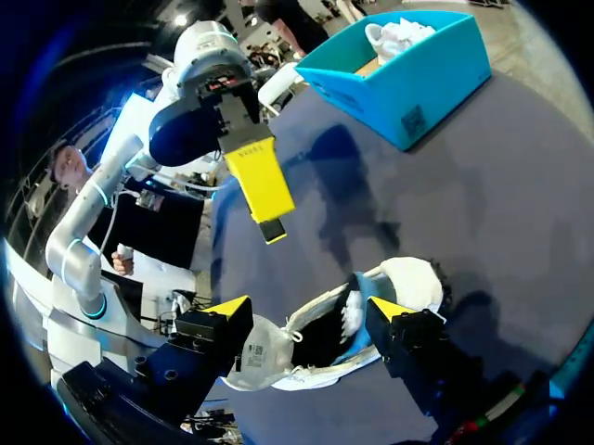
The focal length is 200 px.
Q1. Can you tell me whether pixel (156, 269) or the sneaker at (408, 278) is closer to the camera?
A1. The sneaker at (408, 278)

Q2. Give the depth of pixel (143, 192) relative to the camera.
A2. 64.8 cm

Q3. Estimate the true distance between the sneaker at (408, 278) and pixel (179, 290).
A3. 225.8 cm

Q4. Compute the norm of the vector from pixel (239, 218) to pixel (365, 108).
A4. 46.8 cm

